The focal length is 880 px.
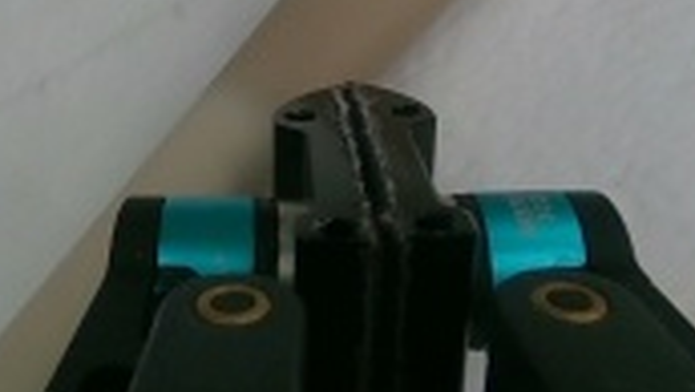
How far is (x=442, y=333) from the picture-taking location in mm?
77

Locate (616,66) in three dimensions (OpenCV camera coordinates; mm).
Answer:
(39, -19, 133)

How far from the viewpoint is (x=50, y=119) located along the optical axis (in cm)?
12.4

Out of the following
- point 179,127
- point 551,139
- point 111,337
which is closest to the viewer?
point 111,337

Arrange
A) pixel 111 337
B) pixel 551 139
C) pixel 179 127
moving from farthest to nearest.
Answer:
1. pixel 551 139
2. pixel 179 127
3. pixel 111 337

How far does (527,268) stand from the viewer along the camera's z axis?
80 mm

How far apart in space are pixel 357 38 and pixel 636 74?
0.047 m

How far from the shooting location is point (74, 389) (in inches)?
2.68

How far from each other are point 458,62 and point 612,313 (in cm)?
6.6

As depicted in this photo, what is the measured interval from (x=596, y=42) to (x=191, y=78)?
2.39 inches

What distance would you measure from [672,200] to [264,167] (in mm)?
58

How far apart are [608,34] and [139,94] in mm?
71

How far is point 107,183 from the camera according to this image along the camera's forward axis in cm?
12.0

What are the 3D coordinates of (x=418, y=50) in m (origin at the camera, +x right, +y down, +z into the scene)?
(0.010, -0.021, 0.125)

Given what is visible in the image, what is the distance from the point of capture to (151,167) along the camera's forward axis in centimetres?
10.8

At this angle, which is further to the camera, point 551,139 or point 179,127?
point 551,139

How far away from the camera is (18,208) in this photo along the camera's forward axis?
0.389 feet

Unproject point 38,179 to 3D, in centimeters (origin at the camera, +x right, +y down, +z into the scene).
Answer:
(-4.4, -0.2, 12.0)

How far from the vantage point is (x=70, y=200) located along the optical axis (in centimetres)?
11.9

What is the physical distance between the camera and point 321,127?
9.3cm

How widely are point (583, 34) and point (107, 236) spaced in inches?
3.04
